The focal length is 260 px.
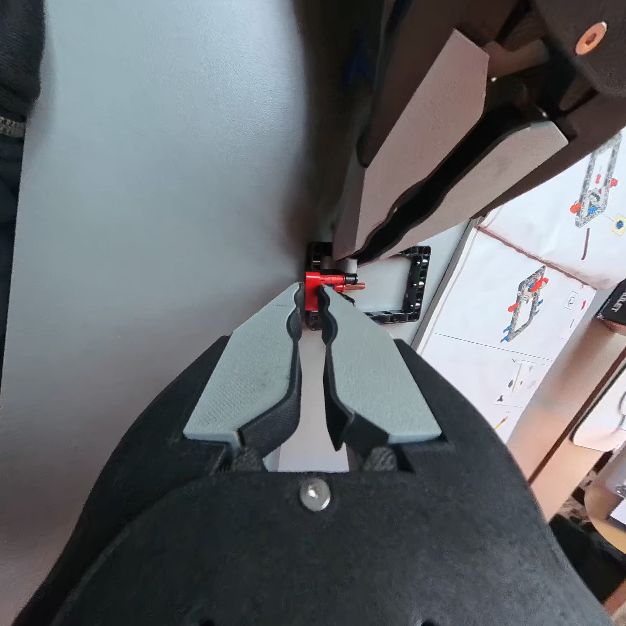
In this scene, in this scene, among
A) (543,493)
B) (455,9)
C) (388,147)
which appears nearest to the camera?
(455,9)

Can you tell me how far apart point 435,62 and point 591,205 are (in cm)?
24.0

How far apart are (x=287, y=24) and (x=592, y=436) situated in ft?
1.987

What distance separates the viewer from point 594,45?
0.069 m

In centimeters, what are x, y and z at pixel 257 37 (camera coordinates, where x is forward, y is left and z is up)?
(12.1, 2.6, 12.6)

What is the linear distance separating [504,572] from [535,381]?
33.1 centimetres

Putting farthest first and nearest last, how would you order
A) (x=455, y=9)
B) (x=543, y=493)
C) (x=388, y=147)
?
(x=543, y=493)
(x=388, y=147)
(x=455, y=9)

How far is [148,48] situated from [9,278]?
0.122m

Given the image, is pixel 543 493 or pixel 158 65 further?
pixel 543 493

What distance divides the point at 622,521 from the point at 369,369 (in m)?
0.475

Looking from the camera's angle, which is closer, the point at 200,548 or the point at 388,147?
the point at 200,548

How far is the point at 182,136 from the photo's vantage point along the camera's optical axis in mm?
125

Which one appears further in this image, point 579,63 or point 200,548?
point 579,63

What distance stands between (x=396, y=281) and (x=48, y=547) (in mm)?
304

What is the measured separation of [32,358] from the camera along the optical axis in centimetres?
13.8

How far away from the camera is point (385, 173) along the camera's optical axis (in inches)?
3.97

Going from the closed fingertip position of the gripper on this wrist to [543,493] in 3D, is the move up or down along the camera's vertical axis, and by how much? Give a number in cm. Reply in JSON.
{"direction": "down", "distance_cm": 30.6}

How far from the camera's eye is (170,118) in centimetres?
12.1

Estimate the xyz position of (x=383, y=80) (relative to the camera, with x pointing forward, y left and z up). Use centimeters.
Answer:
(7.7, -2.1, 6.8)

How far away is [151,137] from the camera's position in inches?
4.79

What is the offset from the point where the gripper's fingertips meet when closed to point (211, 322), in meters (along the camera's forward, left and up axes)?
(0.008, 0.062, -0.020)

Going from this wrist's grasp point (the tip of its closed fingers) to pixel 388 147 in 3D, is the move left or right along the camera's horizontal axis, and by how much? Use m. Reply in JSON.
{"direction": "right", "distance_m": 0.027}

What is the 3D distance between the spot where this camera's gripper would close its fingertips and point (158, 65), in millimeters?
121

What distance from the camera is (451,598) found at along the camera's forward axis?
3.8 centimetres

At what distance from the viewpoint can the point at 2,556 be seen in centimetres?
17.1

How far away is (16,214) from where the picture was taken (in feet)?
0.384

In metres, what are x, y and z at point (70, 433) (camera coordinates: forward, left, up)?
(0.157, 0.145, -0.072)
